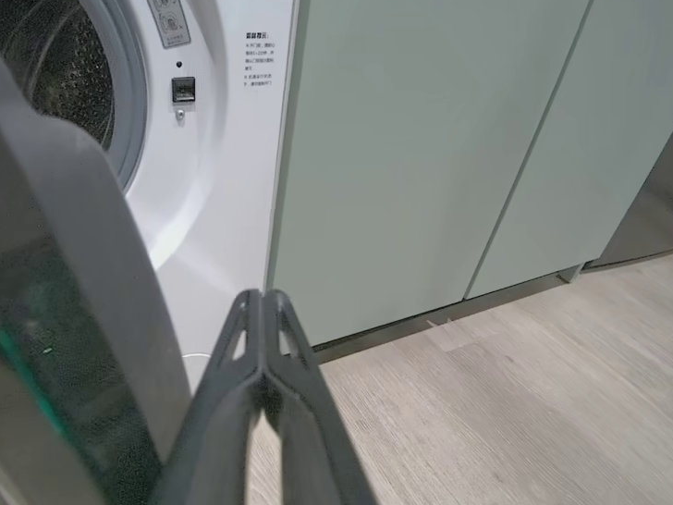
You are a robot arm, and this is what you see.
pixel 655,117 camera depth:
83.5 centimetres
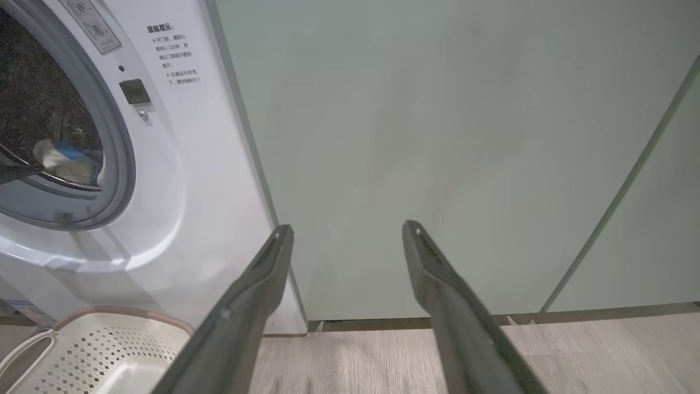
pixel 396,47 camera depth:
21.4 centimetres
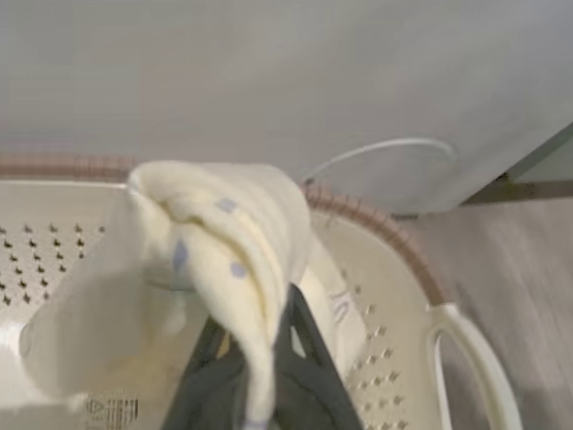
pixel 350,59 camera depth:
21.6 centimetres
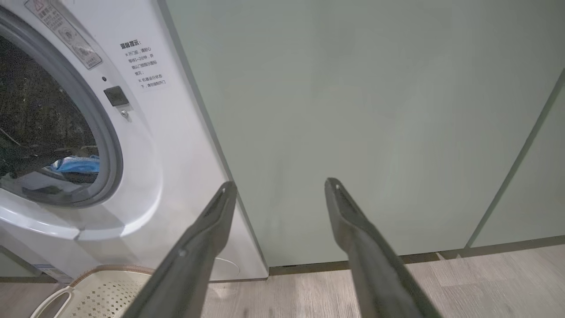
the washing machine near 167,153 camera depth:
28.3 centimetres
